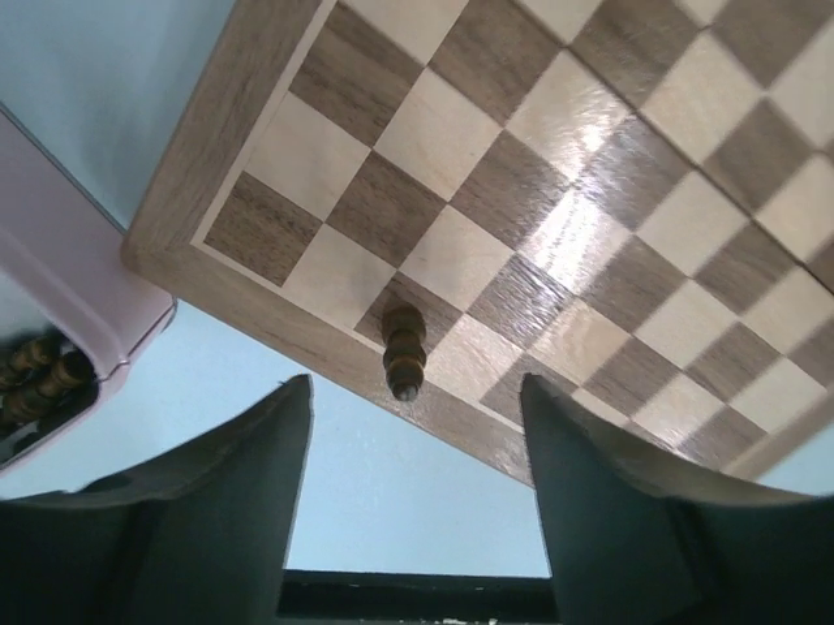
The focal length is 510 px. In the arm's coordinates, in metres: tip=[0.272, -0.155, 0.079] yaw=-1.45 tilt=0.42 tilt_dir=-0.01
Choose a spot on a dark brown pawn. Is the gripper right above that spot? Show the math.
Dark brown pawn: pixel (404, 326)
Where the gripper would land: (412, 347)
Gap right in the image ≈ -0.002 m
Gap up in the image ≈ -0.002 m
Image right, in the arm's axes = (cos(yaw), sin(yaw)) = (cos(-1.45), sin(-1.45)) = (0.121, -0.993)
Image up, in the arm's axes = (-sin(yaw), cos(yaw)) = (0.993, 0.121)
Move = gap right * image right + gap up * image up = -0.002 * (0.121, -0.993) + (-0.002) * (0.993, 0.121) = (-0.002, 0.002) m
Goal = tip + move = (0.272, -0.155) + (-0.002, 0.002) = (0.270, -0.153) m
Distance to move = sqrt((-0.002)^2 + 0.002^2) = 0.003 m
Lined up (within 0.02 m)? 0.003 < 0.02, so yes
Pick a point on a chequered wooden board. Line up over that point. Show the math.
Chequered wooden board: pixel (589, 182)
Where the gripper would land: (412, 347)
Gap right in the image ≈ 0.061 m
Gap up in the image ≈ 0.046 m
Image right, in the arm's axes = (cos(yaw), sin(yaw)) = (cos(-1.45), sin(-1.45)) = (0.121, -0.993)
Image up, in the arm's axes = (-sin(yaw), cos(yaw)) = (0.993, 0.121)
Move = gap right * image right + gap up * image up = 0.061 * (0.121, -0.993) + 0.046 * (0.993, 0.121) = (0.053, -0.055) m
Goal = tip + move = (0.272, -0.155) + (0.053, -0.055) = (0.325, -0.210) m
Distance to move = sqrt(0.053^2 + (-0.055)^2) = 0.076 m
Lined up already (within 0.02 m)? 0.076 >= 0.02, so no
